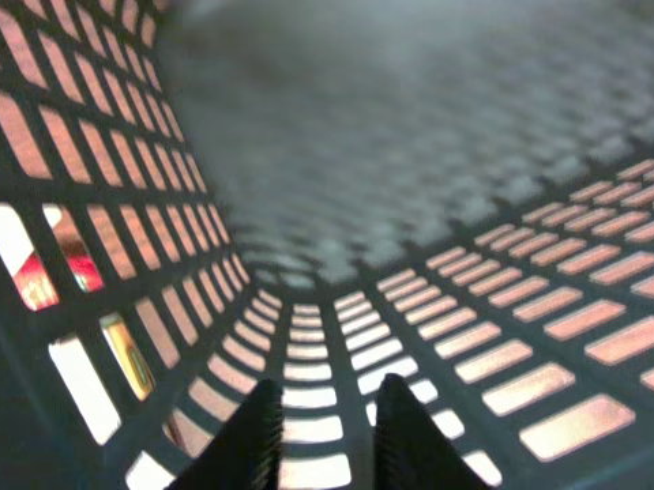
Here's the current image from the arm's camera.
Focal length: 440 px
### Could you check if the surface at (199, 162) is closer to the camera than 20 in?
yep

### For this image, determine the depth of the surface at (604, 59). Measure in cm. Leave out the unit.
31.8

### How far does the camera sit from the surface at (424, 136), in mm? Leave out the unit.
312

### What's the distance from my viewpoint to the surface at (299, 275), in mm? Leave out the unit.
311

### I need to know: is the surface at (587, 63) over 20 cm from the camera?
yep

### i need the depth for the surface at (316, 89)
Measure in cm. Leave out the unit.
30.5

